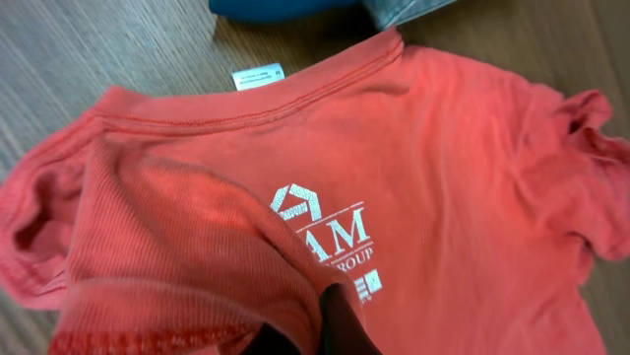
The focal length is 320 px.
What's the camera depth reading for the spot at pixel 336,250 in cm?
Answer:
20.5 centimetres
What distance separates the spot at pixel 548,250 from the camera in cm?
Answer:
28.8 centimetres
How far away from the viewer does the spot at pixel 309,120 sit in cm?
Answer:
20.5 centimetres
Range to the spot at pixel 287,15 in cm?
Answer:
17.1 centimetres
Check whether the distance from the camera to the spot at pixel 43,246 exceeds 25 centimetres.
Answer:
no
